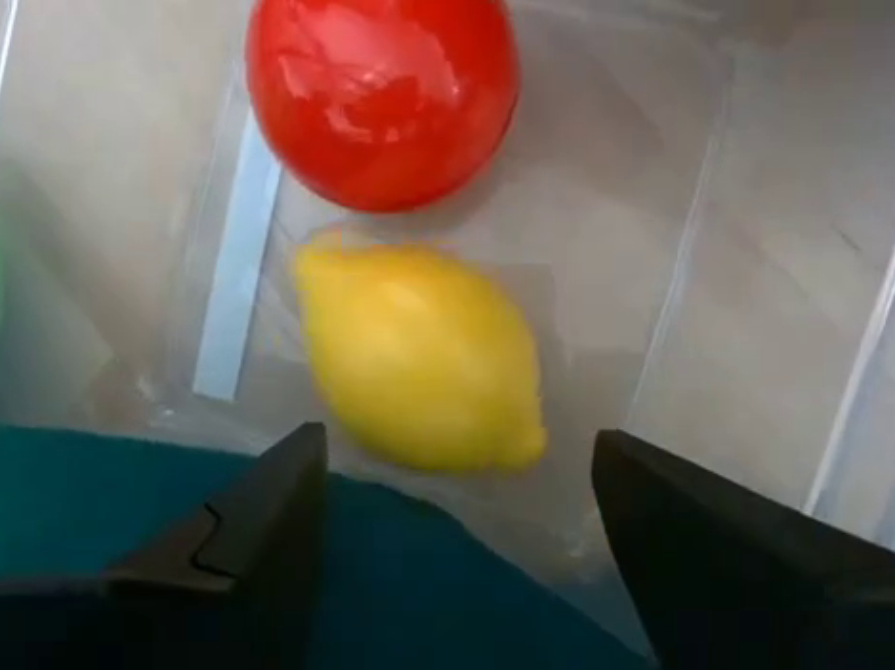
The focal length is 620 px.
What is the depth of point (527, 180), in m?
0.152
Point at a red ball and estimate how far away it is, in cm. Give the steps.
Position in the image: (378, 96)
Edge pixels: (254, 106), (514, 106)
Span in pixels = 514 - 254 = 260 px
Physical span: about 5.1 cm
Depth = focal length * physical span / span in pixels = 620 * 5.1 / 260 = 12.2 cm
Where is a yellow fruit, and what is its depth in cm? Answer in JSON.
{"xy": [418, 375], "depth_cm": 12.2}
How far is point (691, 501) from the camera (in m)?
0.079
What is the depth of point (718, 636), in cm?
7.4
